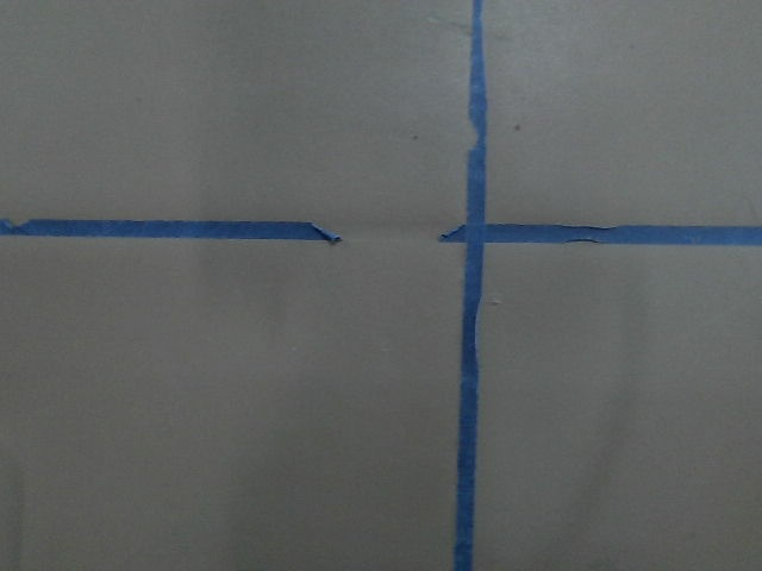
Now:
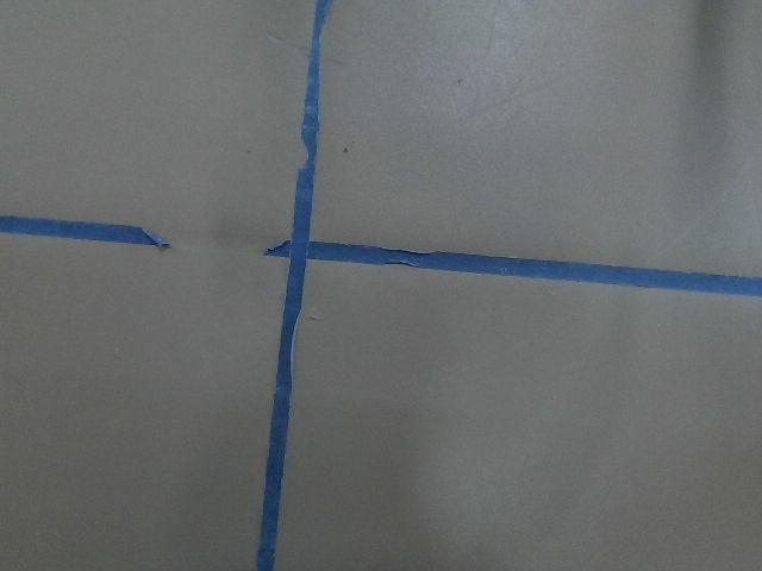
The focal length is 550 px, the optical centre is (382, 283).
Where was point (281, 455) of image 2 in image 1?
[472, 446]
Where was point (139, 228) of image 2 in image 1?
[309, 224]
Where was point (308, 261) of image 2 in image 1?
[486, 244]
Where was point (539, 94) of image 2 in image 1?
[719, 54]
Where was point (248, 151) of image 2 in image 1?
[414, 137]
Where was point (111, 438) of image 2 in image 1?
[295, 438]
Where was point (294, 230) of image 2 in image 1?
[469, 213]
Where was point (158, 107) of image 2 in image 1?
[319, 99]
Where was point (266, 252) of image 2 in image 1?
[441, 239]
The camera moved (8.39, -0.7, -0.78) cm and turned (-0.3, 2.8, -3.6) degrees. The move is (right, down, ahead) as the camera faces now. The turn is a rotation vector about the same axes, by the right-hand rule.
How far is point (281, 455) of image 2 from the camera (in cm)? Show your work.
In image 1: (472, 446)
Lens distortion: small
Without the rotation = (472, 446) rotated by (0.3, -2.8, 3.6) degrees = (434, 446)
Disparity in x = 434 - 281 = 153 px
Pixels from centre = 434 - 382 = 52 px
Depth = (focal length * move right - pixels from centre * move ahead) / disparity = (550 * 8.39 - 52 * (-0.78)) / 153 = (4614.5 - (-40.56)) / 153 = 4655.06 / 153 = 30.4 cm
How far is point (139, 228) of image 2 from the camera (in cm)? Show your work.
In image 1: (309, 224)
Lens distortion: small
Without the rotation = (309, 224) rotated by (0.3, -2.8, 3.6) degrees = (285, 215)
Disparity in x = 285 - 139 = 146 px
Pixels from centre = 285 - 382 = -97 px
Depth = (focal length * move right - pixels from centre * move ahead) / disparity = (550 * 8.39 - (-97) * (-0.78)) / 146 = (4614.5 - 75.66) / 146 = 4538.84 / 146 = 31.1 cm
